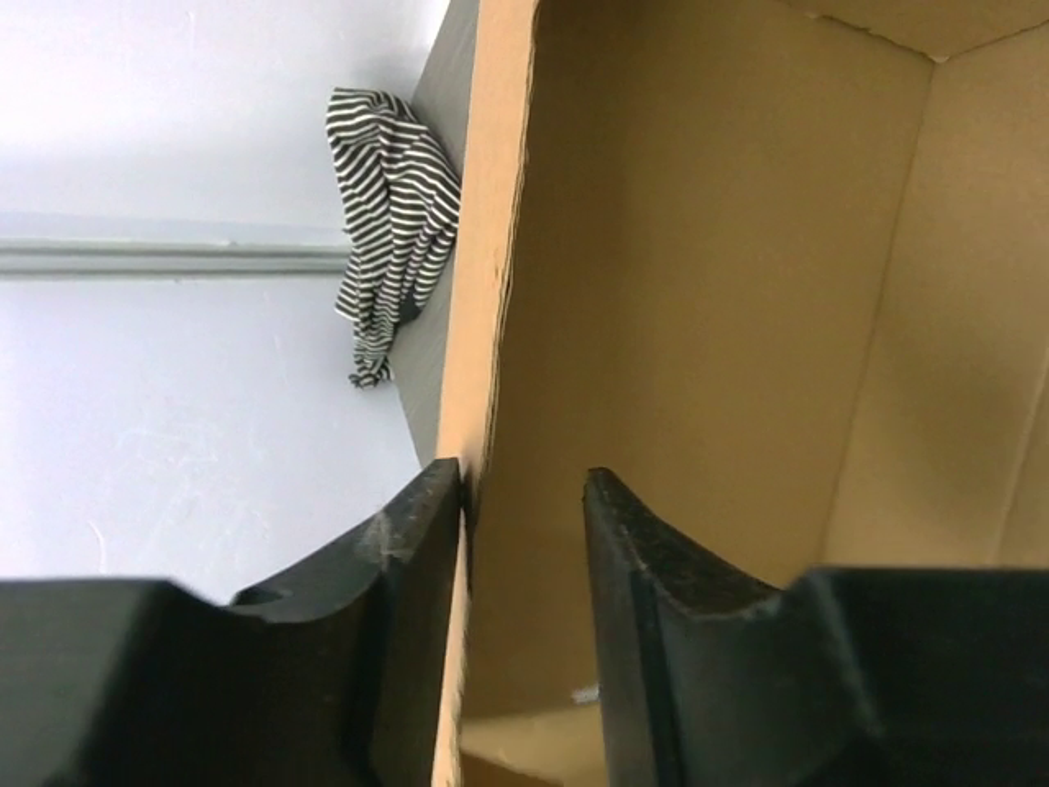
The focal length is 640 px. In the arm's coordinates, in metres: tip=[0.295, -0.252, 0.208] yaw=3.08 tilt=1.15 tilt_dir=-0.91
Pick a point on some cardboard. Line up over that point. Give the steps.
Cardboard: pixel (766, 225)
Going straight down, the gripper lands at: (853, 417)
Error right in the image ≈ -0.009 m
Error up in the image ≈ 0.066 m
Image right, in the arm's axes = (cos(yaw), sin(yaw)) = (cos(3.08), sin(3.08)) = (-0.998, 0.062)
Image up, in the arm's axes = (-sin(yaw), cos(yaw)) = (-0.062, -0.998)
Move = error right × image right + error up × image up = -0.009 × (-0.998, 0.062) + 0.066 × (-0.062, -0.998) = (0.005, -0.066) m
New position = tip + move = (0.295, -0.252) + (0.005, -0.066) = (0.300, -0.318) m
Length of the move = √(0.005² + (-0.066)²) = 0.066 m
Lined up to begin with (within 0.02 m)? 0.066 ≥ 0.02, so no
